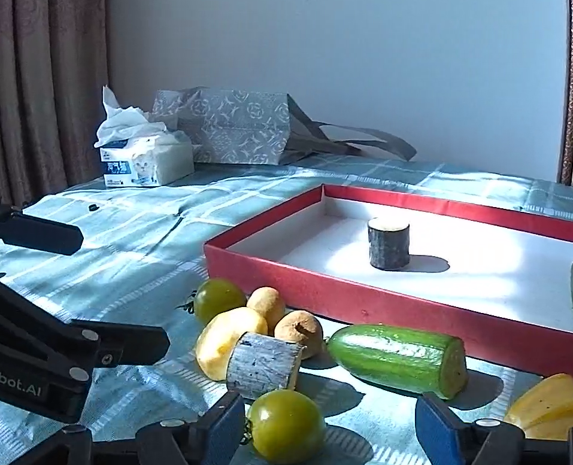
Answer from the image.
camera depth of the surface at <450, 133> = 32 inches.
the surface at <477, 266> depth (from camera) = 13 inches.
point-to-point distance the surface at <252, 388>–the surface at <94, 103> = 52 inches.
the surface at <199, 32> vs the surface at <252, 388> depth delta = 34 inches.
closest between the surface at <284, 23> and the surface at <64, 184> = The surface at <284, 23>.
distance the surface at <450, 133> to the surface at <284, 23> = 17 inches.
